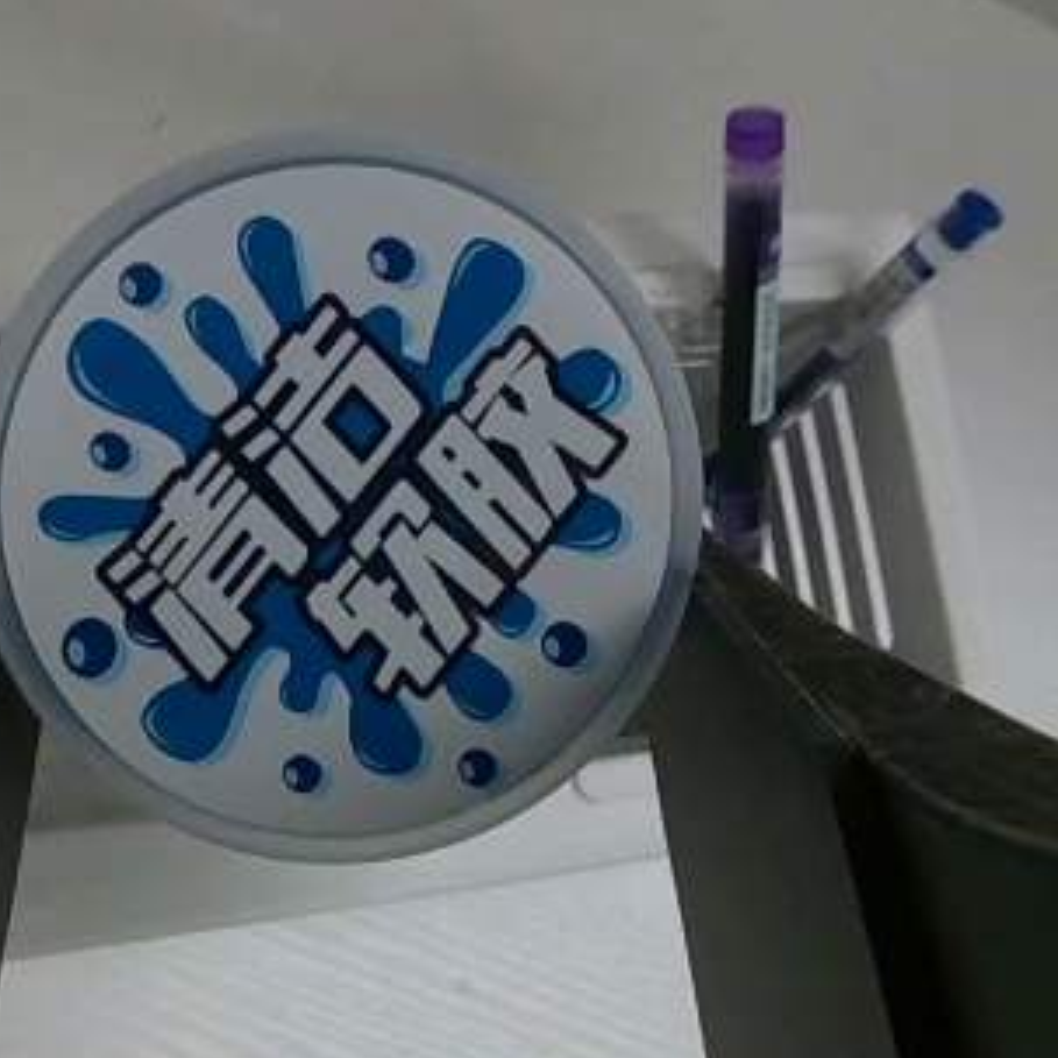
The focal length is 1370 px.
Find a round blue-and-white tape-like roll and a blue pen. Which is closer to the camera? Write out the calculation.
Round blue-and-white tape-like roll: at (333, 494), depth ≈ 11.6 cm
Blue pen: at (885, 302), depth ≈ 24.6 cm
Compare the depths: 11.6 < 24.6
Closer: round blue-and-white tape-like roll
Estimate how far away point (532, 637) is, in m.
0.117
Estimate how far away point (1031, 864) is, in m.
0.057
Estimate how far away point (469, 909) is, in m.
0.333
